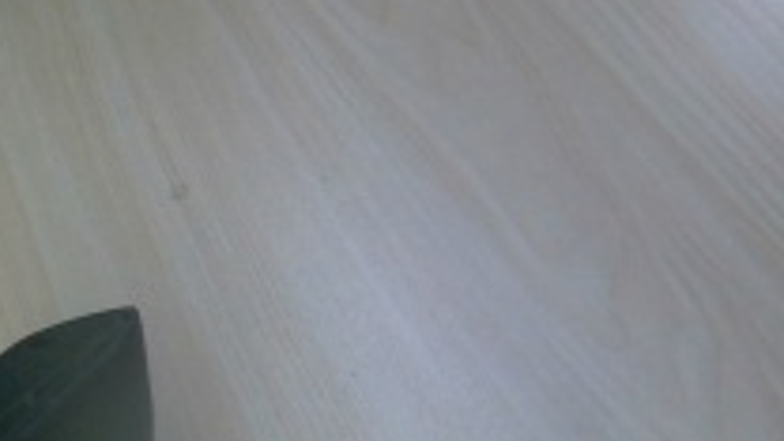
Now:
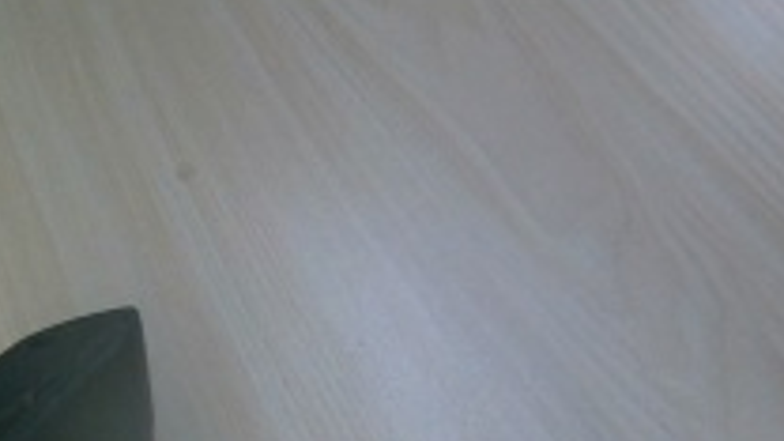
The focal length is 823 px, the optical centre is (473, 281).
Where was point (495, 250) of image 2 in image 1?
[491, 280]
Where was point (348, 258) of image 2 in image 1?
[342, 285]
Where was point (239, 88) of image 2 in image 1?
[235, 106]
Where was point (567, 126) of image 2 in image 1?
[565, 152]
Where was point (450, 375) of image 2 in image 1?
[443, 408]
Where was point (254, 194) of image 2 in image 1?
[248, 216]
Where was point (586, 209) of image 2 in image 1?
[583, 238]
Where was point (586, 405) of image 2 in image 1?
out of view
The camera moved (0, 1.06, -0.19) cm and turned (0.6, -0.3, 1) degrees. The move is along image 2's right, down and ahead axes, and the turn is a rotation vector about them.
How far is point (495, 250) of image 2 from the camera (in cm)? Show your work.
Match in image 1: (491, 280)
Lens distortion: small
With the camera's turn undone = (491, 280) rotated by (-0.6, 0.3, -1) degrees = (495, 288)
Parallax in y = 288 - 250 = 38 px
Pixels from centre = 288 - 281 = 7 px
Depth = (focal length × move down - pixels from centre × move ahead) / parallax = (823 × 1.06 - 7 × (-0.19)) / 38 = (872.38 - (-1.33)) / 38 = 873.71 / 38 = 23.0 cm
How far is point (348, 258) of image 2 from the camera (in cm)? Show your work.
Match in image 1: (342, 285)
Lens distortion: small
With the camera's turn undone = (342, 285) rotated by (-0.6, 0.3, -1) degrees = (347, 296)
Parallax in y = 296 - 258 = 38 px
Pixels from centre = 296 - 281 = 15 px
Depth = (focal length × move down - pixels from centre × move ahead) / parallax = (823 × 1.06 - 15 × (-0.19)) / 38 = (872.38 - (-2.85)) / 38 = 875.23 / 38 = 23.0 cm
